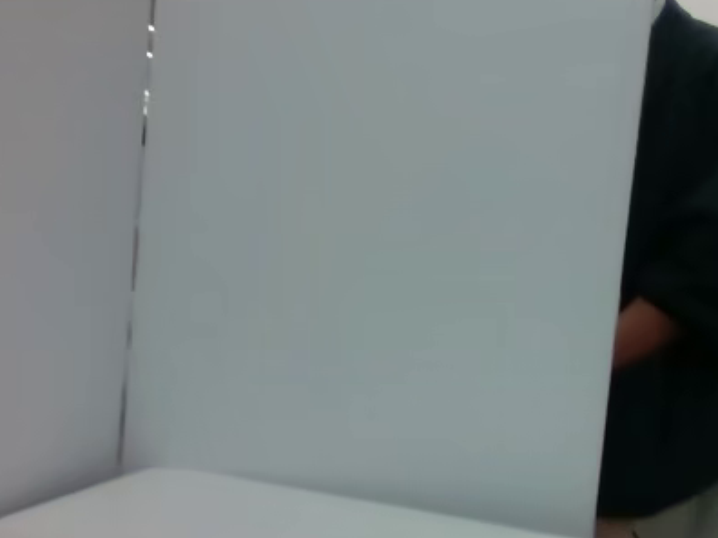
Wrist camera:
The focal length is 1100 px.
Q: Is the gap between the camera and point (305, 46) smaller than 50 centimetres? Answer yes or no.
A: no
Q: the camera and point (466, 22) more than 110 centimetres apart? Answer yes or no.
A: no
Q: distance camera point (126, 200)
A rough figure will do.
A: 93 centimetres
Q: What's the range from the camera to point (124, 489)? A rough figure will do.
A: 89 centimetres
Q: Kindly provide the distance between point (247, 26) and point (521, 316). A rough figure will do.
A: 33 centimetres
